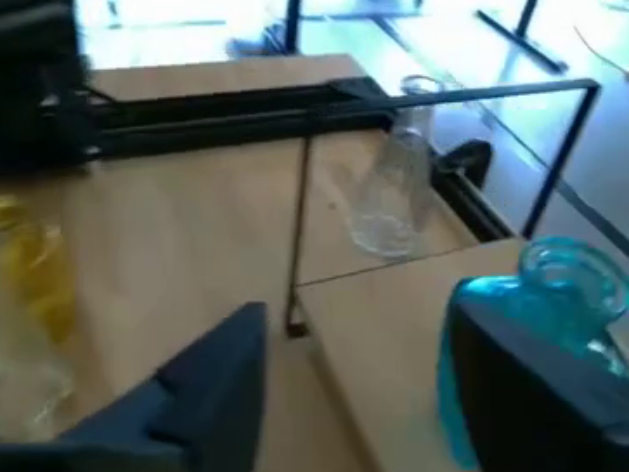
Q: distance between point <139, 80> and point <435, 340>? Answer in meters. Leave out the unit.
0.464
Ranking point <132, 7> and point <434, 399> by distance from the camera, which comes out farther?
point <132, 7>
Point <139, 80> or point <317, 304>, which one's closer?
point <317, 304>
Which is nearer to us in this shot, point <189, 129> or point <435, 340>?
point <435, 340>
Along the viewing direction, how far away is point <383, 196>? Answer in meters. Leave out the unit.
0.483
